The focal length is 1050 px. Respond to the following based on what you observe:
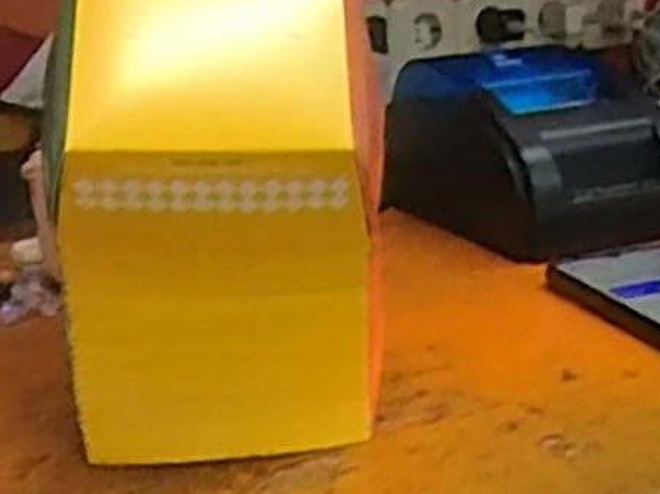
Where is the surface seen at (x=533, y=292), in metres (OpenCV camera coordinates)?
(0.111, 0.025, 0.576)

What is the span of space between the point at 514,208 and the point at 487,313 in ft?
0.326

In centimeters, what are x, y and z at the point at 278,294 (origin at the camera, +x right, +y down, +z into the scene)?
(-1.8, 1.7, 37.3)

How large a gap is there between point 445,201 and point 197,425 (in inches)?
13.50

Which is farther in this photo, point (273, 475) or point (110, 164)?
point (273, 475)

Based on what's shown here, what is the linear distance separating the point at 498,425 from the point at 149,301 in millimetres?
143

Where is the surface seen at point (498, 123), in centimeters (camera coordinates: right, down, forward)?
(10.0, -7.3, 62.4)

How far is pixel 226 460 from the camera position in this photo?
1.289 ft

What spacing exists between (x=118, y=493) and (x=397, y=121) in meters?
0.440

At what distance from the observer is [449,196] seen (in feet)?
2.265

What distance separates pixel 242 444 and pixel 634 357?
0.595 feet

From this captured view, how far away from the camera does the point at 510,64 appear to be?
72.7 cm

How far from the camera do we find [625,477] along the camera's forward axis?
1.183ft

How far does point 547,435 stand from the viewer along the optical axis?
396 millimetres

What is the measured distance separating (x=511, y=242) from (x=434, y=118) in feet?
0.373

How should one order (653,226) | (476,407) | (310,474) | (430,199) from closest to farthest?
(310,474), (476,407), (653,226), (430,199)

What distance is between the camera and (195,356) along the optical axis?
38.2cm

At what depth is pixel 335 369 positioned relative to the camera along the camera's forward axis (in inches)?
15.32

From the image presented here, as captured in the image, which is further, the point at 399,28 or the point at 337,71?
the point at 399,28

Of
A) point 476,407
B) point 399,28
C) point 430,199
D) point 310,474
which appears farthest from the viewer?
point 399,28

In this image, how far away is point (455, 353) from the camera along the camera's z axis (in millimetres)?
487

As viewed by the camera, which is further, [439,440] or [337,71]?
[439,440]

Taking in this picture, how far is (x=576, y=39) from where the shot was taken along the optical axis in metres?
1.214
